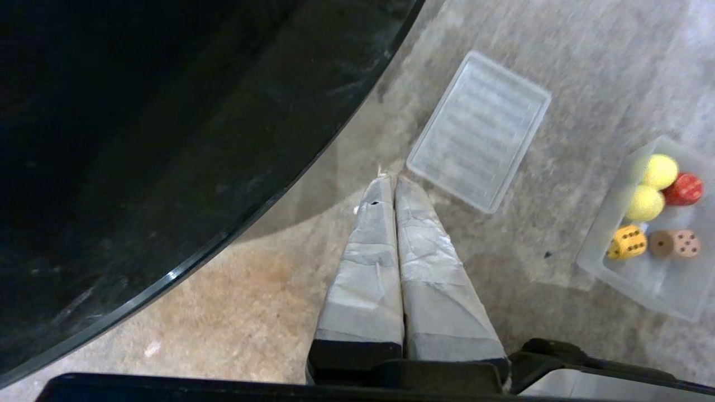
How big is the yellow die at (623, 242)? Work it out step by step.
True size ≈ 5.8 cm
Edge pixels: (611, 242), (646, 242)
Size in the image = 646 − 611 = 35 px
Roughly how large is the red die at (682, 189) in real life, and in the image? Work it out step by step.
True size ≈ 5.9 cm
Edge pixels: (682, 172), (682, 205)
Size in the image = 205 − 172 = 33 px
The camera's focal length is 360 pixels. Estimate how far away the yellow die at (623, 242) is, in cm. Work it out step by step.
Distance = focal length × true size / size in the image = 360 × 5.8 / 35 = 59.7 cm
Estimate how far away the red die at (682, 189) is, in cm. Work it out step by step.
Distance = focal length × true size / size in the image = 360 × 5.9 / 33 = 64.4 cm
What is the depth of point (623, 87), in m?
0.723
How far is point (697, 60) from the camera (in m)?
0.746
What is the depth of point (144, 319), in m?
0.589
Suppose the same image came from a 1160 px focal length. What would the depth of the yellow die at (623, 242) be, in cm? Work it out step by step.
Distance = focal length × true size / size in the image = 1160 × 5.8 / 35 = 192.2 cm
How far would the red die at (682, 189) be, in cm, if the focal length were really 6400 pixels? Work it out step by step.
Distance = focal length × true size / size in the image = 6400 × 5.9 / 33 = 1144.2 cm
